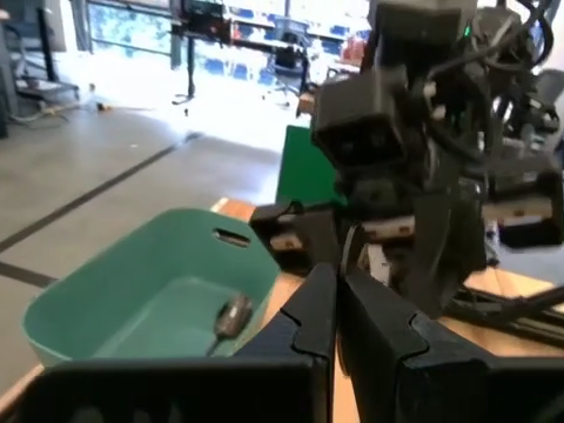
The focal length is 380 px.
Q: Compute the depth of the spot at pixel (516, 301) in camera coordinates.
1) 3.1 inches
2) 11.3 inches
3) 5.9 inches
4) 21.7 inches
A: 4
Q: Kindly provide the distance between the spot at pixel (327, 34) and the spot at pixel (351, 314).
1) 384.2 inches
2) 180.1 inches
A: 2
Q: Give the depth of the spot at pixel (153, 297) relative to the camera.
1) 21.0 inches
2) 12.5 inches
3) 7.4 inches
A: 1
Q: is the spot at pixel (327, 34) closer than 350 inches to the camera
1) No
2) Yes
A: 2
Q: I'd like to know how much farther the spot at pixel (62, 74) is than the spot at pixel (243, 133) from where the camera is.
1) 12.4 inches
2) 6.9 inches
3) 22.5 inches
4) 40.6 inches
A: 3
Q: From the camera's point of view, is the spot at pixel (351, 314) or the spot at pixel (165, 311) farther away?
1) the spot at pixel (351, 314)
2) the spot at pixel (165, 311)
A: 2
